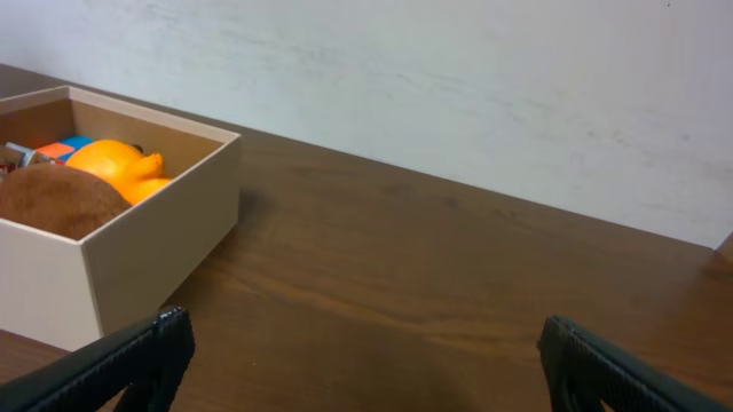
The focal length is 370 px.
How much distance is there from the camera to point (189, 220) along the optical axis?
0.983ft

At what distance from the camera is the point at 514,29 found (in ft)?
1.681

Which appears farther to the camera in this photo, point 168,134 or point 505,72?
point 505,72

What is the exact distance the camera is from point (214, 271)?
0.339 meters

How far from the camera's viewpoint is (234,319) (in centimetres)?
29.9

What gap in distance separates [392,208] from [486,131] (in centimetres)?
21.3

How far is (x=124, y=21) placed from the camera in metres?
0.574

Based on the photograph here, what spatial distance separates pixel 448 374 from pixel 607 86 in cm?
48.0

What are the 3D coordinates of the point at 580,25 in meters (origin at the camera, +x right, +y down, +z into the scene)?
(0.295, -0.243, 0.501)

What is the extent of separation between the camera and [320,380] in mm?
271

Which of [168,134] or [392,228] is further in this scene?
[392,228]

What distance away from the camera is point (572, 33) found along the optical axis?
506mm

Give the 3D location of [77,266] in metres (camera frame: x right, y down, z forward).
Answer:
(-0.157, 0.034, 0.203)

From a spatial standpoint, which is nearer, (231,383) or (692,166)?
(231,383)

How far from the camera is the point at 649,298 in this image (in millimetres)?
458

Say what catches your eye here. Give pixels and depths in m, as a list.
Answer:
- white wall (457, 93): 0.564 m
- duck (121, 166): 0.314 m
- container (149, 247): 0.257 m

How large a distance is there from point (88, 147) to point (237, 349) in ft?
0.729

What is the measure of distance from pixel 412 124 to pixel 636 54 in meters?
0.320
